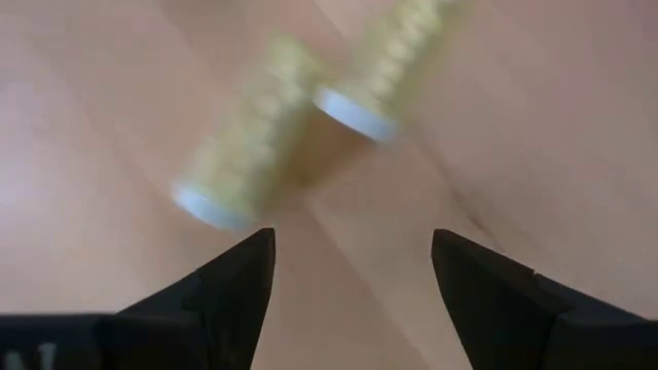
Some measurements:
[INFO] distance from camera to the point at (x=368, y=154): 12.0 cm.
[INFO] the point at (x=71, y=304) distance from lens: 14.5 cm.
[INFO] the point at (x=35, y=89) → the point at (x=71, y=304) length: 9.4 cm.
